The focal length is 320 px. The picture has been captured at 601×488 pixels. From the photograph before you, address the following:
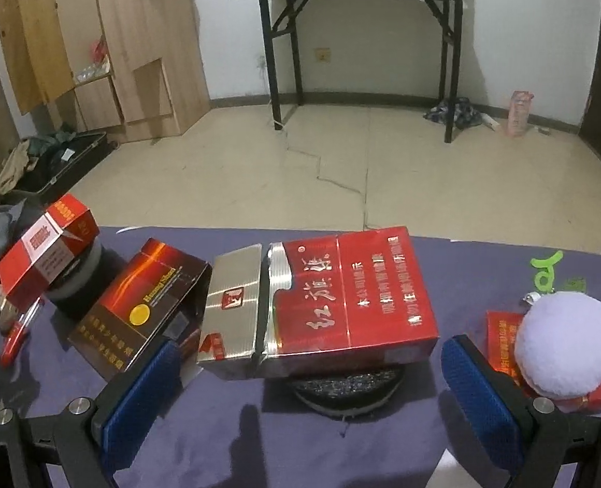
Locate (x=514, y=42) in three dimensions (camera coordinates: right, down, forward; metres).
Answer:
(1.143, -1.098, 1.223)

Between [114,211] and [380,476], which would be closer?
[380,476]

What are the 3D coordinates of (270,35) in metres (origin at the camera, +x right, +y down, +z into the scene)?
(-0.140, -0.939, 1.250)

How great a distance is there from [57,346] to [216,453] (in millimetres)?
211

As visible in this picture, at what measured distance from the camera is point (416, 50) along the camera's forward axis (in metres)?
1.450

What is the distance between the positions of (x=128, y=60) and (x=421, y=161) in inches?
53.51

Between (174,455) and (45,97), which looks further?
(45,97)

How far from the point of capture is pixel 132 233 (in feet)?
1.145

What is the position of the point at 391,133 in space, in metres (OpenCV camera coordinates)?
(0.435, -0.535, 1.469)

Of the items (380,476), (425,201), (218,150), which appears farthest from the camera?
(218,150)

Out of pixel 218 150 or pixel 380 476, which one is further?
pixel 218 150

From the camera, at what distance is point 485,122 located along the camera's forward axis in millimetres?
1487

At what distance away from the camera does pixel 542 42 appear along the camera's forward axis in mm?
1149

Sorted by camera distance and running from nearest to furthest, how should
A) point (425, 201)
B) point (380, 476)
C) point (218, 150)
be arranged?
1. point (380, 476)
2. point (425, 201)
3. point (218, 150)

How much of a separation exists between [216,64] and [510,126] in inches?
67.55

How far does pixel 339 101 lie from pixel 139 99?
1144 millimetres

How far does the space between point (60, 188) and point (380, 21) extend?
1885mm

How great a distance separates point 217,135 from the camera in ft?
5.293

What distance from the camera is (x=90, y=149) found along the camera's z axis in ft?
4.985

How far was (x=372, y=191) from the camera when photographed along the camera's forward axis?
112.7cm

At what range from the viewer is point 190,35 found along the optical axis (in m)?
1.543

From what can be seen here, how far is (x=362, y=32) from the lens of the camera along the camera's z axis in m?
1.456

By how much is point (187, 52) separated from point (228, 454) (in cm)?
195.4
